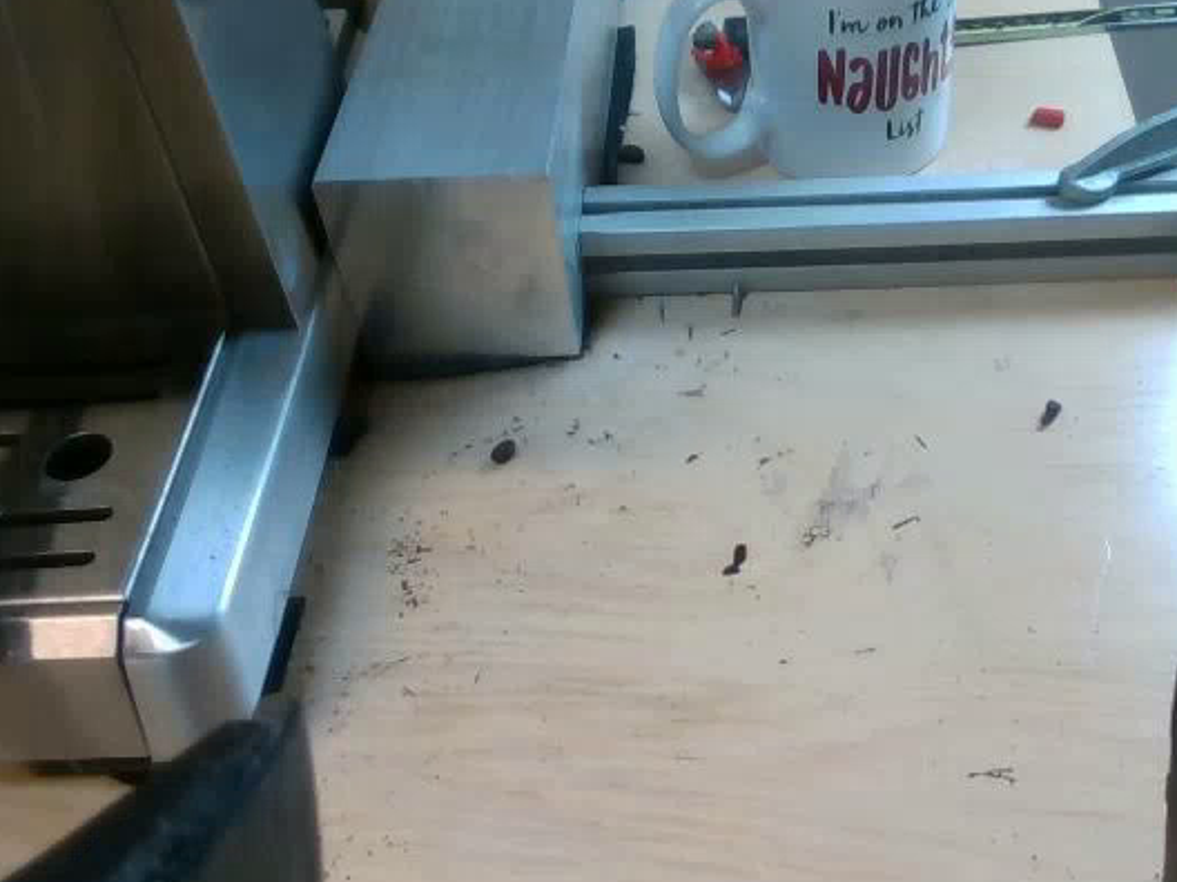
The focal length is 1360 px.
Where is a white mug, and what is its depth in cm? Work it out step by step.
Pixel: (834, 47)
Edge pixels: (656, 57), (952, 57)
Span in pixels = 952 - 656 = 296 px
Actual span: about 11.8 cm
Distance from the camera = focal length * actual span / span in pixels = 1360 * 11.8 / 296 = 54.2 cm
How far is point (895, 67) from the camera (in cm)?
52.5
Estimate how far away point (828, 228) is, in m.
0.498
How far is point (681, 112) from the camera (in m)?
0.553
